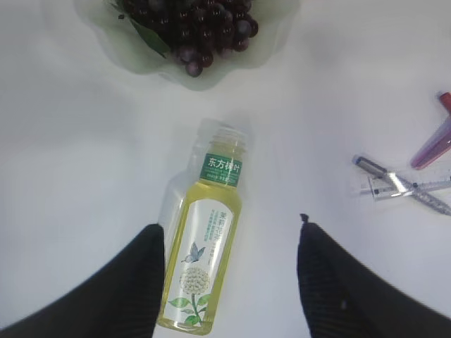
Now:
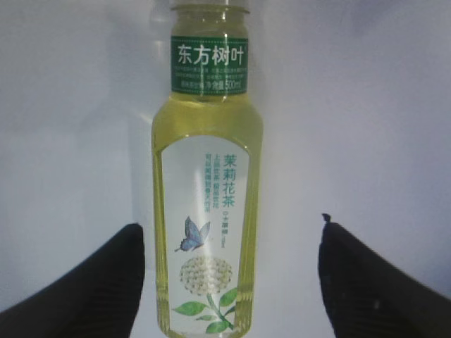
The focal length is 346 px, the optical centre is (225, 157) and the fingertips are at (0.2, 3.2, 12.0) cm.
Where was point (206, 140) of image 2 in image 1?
[214, 202]
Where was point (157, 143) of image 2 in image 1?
[188, 199]
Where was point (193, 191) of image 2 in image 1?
[200, 228]
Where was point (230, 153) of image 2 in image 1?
[224, 212]
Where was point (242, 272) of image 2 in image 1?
[215, 286]
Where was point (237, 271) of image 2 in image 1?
[212, 283]
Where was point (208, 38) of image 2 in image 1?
[224, 157]
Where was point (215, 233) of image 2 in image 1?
[206, 255]
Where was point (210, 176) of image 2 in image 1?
[211, 221]
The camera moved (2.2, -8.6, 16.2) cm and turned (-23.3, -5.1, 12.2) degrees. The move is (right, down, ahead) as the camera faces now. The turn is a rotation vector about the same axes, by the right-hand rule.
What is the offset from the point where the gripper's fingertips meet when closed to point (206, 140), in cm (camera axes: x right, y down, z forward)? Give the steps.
Same point in image 1: (214, 202)
Lens distortion: small
Without the rotation = (214, 202) rotated by (23.3, 5.1, -12.2) degrees = (240, 57)
Parallax in y = 57 - 140 = -83 px
Pixels from centre = 57 - 157 = -100 px
Depth = (focal length * move down - pixels from centre * move ahead) / parallax = (346 * (-8.6) - (-100) * 16.2) / (-83) = (-2975.6 - (-1620)) / (-83) = -1355.6 / (-83) = 16.3 cm
Right of the camera = (x - centre x) * depth / focal length = (206 - 225) * 16.3 / 346 = -0.9 cm
Down from the camera = (y - centre y) * depth / focal length = (140 - 157) * 16.3 / 346 = -0.8 cm
From the fingertips = (right, down, depth) - fingertips = (-0.9, -0.8, 16.3) - (0.2, 3.2, 12.0) = (-1.1, -4.0, 4.3) cm
Between the fingers? no
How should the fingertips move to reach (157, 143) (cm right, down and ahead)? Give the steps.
Same point in image 1: (188, 199)
Lens distortion: small
Without the rotation = (188, 199) rotated by (23.3, 5.1, -12.2) degrees = (213, 60)
Parallax in y = 60 - 143 = -83 px
Pixels from centre = 60 - 157 = -97 px
Depth = (focal length * move down - pixels from centre * move ahead) / parallax = (346 * (-8.6) - (-97) * 16.2) / (-83) = (-2975.6 - (-1571.4)) / (-83) = -1404.2 / (-83) = 16.9 cm
Right of the camera = (x - centre x) * depth / focal length = (157 - 225) * 16.9 / 346 = -3.3 cm
Down from the camera = (y - centre y) * depth / focal length = (143 - 157) * 16.9 / 346 = -0.7 cm
From the fingertips = (right, down, depth) - fingertips = (-3.3, -0.7, 16.9) - (0.2, 3.2, 12.0) = (-3.5, -3.9, 4.9) cm
Between the fingers? no
